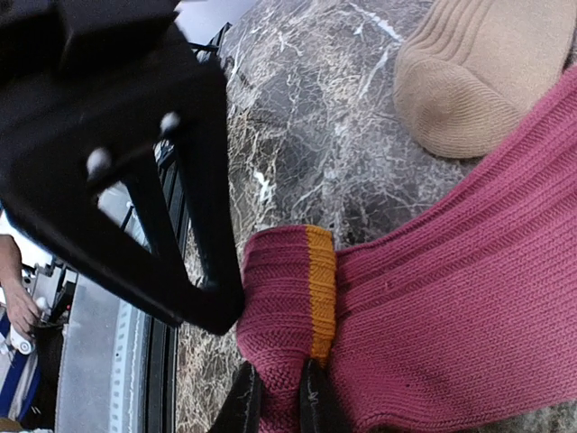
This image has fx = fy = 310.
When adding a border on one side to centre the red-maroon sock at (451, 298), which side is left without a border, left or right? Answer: left
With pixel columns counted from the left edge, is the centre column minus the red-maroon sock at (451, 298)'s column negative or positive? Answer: negative
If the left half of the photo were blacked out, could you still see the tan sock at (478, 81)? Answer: yes
